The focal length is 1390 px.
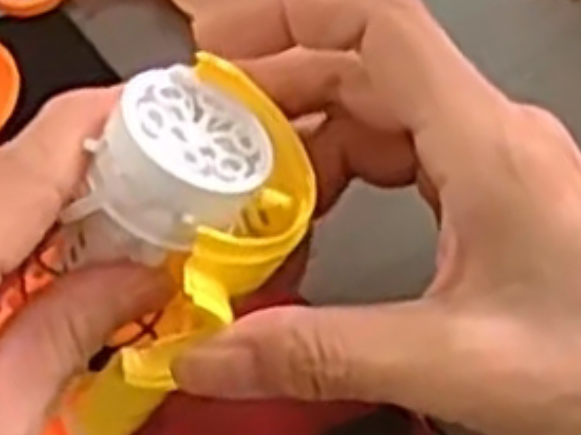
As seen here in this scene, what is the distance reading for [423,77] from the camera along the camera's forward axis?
0.947 ft

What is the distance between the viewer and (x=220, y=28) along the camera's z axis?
0.309m

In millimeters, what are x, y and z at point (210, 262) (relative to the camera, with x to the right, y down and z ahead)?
(-16, 10, 295)

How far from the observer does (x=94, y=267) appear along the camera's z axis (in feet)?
1.026

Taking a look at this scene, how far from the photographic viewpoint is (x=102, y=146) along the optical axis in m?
0.303

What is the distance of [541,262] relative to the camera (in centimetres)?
28.2

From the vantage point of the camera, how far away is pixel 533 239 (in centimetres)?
28.2

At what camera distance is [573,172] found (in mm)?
289

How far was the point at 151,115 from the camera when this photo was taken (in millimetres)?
299

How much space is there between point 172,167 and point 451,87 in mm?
60

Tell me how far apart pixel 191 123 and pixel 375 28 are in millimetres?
46

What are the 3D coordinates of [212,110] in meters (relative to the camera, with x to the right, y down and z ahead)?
(-0.017, -0.023, 0.312)

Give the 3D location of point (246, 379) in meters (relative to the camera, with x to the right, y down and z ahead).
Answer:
(-0.009, 0.034, 0.293)

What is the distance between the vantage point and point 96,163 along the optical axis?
11.94 inches

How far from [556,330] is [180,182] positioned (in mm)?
84
